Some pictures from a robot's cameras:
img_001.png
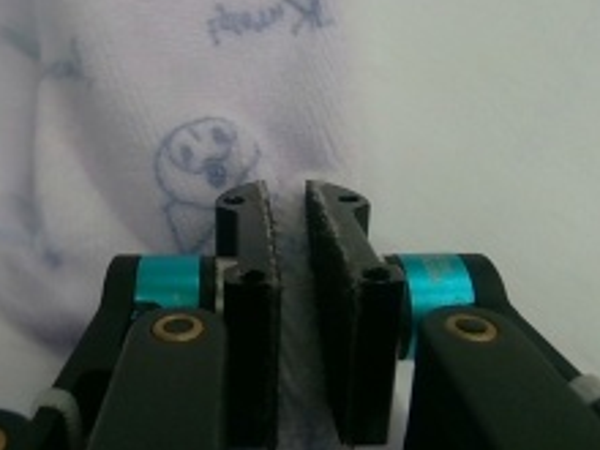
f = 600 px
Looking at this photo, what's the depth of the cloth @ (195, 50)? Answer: 12.4 cm
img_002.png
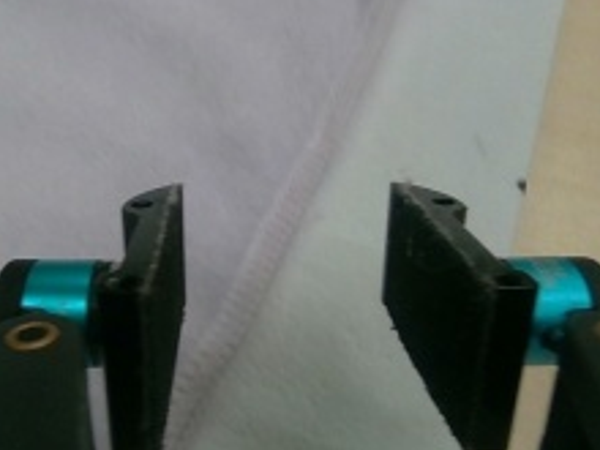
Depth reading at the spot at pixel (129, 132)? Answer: 16.7 cm
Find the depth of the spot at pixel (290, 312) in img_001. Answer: 10.2 cm
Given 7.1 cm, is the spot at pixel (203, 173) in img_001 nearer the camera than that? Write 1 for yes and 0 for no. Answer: 0
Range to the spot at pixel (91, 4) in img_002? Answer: 20.0 cm
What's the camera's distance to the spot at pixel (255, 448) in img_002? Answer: 12.1 cm
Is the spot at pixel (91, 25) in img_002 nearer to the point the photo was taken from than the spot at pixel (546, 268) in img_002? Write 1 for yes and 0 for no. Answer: 0
